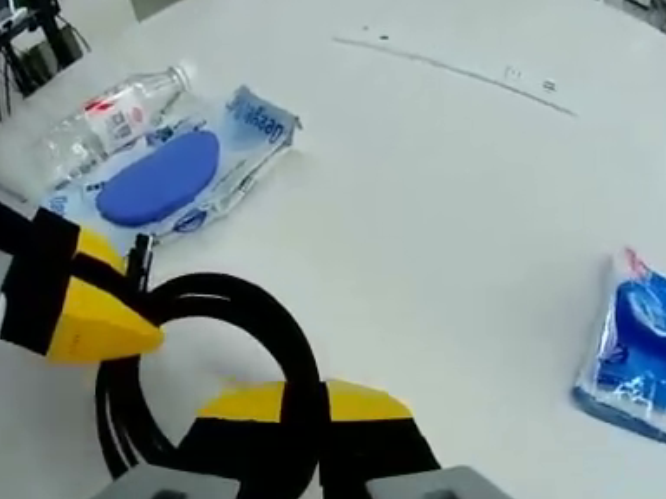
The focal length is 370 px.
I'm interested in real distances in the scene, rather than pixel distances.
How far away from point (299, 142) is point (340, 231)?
0.304 feet

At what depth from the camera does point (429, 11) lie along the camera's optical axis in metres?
0.428

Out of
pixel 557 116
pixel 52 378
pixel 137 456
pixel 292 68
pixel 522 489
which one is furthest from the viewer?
pixel 292 68

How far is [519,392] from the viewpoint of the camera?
162mm

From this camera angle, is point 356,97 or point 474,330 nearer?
point 474,330

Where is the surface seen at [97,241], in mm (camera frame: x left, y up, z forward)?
(102, 1, 136)

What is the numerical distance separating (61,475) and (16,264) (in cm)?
15.0

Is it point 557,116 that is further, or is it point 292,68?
point 292,68

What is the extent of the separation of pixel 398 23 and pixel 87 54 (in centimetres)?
54.9

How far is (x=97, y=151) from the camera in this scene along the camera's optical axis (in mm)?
263

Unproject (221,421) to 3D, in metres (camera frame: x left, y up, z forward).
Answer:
(0.026, -0.042, 0.079)

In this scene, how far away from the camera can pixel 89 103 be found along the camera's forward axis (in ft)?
0.829

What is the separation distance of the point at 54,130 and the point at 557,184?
41.4cm

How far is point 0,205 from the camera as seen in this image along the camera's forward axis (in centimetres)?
10.0

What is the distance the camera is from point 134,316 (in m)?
0.120

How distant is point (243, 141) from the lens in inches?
10.42

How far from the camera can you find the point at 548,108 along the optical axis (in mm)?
286

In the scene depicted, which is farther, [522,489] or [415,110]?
[415,110]

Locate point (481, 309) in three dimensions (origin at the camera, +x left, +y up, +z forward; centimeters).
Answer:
(-8.2, -3.4, 19.0)

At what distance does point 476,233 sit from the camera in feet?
0.716

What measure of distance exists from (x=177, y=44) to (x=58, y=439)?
506 mm

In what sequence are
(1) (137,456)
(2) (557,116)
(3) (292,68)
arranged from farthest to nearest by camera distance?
(3) (292,68), (2) (557,116), (1) (137,456)

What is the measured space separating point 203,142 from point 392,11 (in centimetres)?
35.0
